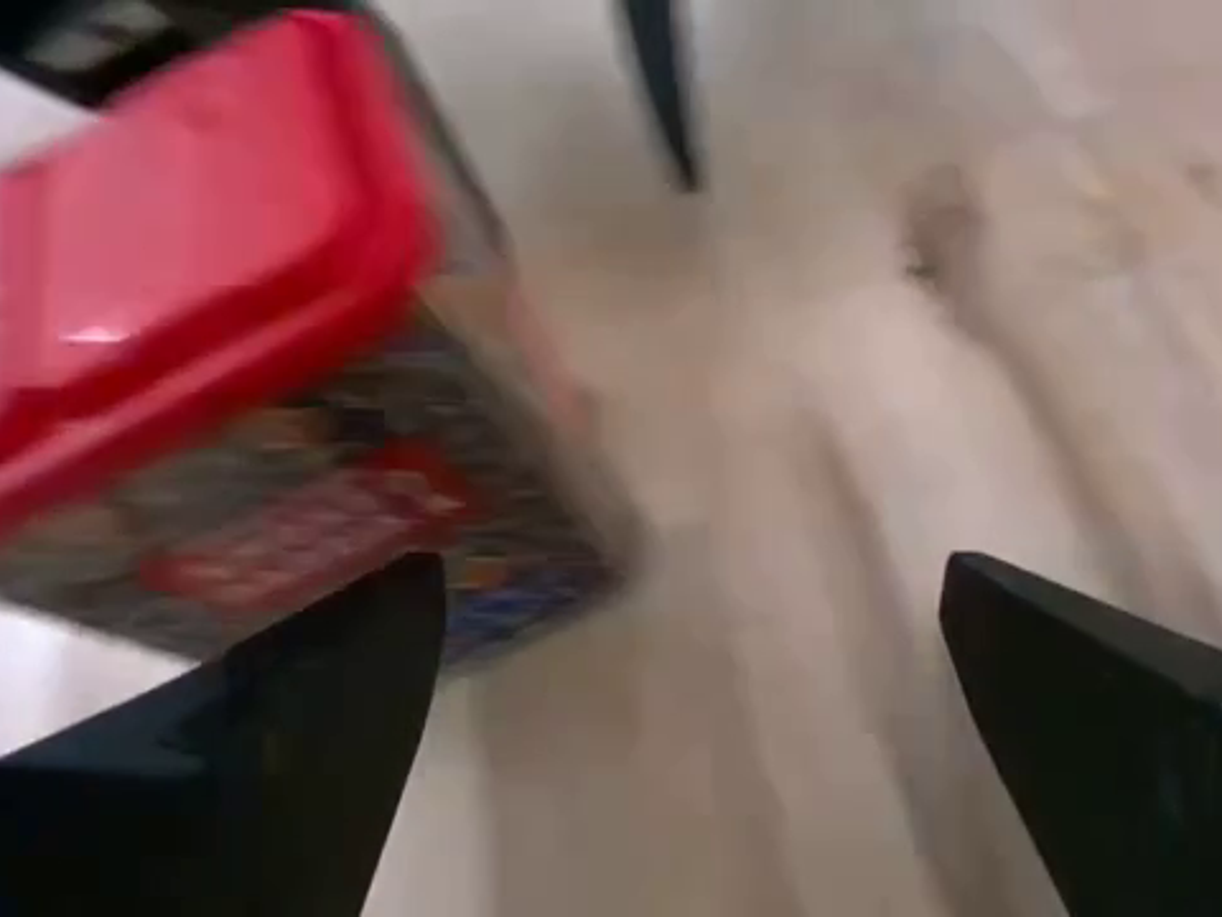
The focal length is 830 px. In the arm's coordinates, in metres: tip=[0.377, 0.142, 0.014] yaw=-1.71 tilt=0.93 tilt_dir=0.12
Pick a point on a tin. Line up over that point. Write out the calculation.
Tin: at (199, 360)
Where the gripper would land: (743, 648)
Error right in the image: about -0.031 m
Error up in the image: about 0.006 m
Image right, in the arm's axes = (cos(yaw), sin(yaw)) = (cos(-1.71), sin(-1.71)) = (-0.139, -0.990)
Image up, in the arm's axes = (-sin(yaw), cos(yaw)) = (0.990, -0.139)
Move = error right * image right + error up * image up = -0.031 * (-0.139, -0.990) + 0.006 * (0.990, -0.139) = (0.010, 0.030) m
New position = tip + move = (0.377, 0.142) + (0.010, 0.030) = (0.387, 0.172) m
Length of the move = sqrt(0.010^2 + 0.030^2) = 0.032 m
Lined up to begin with (within 0.02 m)? 0.032 >= 0.02, so no
